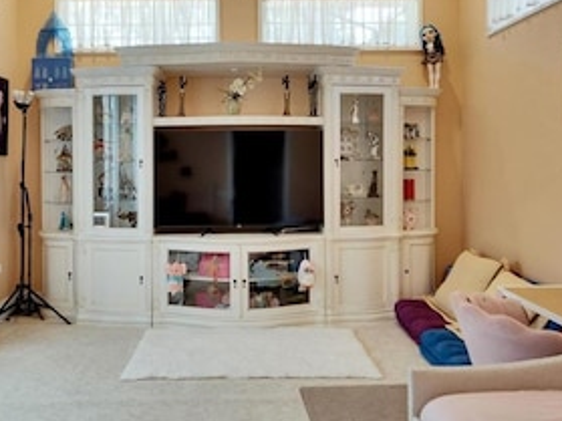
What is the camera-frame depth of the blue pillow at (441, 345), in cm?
304.5
